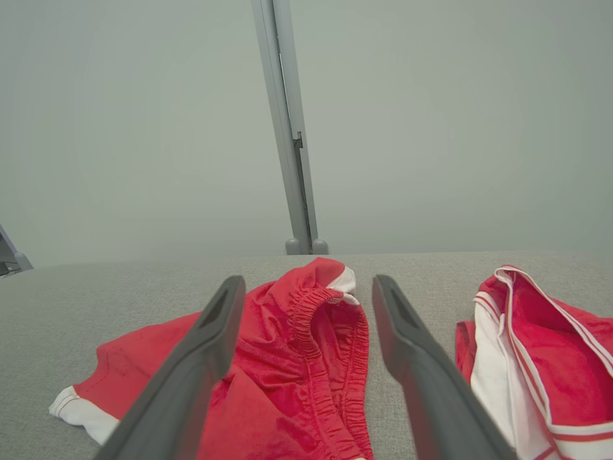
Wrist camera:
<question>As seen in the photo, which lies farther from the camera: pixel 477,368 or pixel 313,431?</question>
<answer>pixel 477,368</answer>
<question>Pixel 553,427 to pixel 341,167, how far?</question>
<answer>61.9 cm</answer>
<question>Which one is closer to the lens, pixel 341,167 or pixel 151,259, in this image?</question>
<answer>pixel 341,167</answer>
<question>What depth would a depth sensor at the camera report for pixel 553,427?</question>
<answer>16.3 cm</answer>
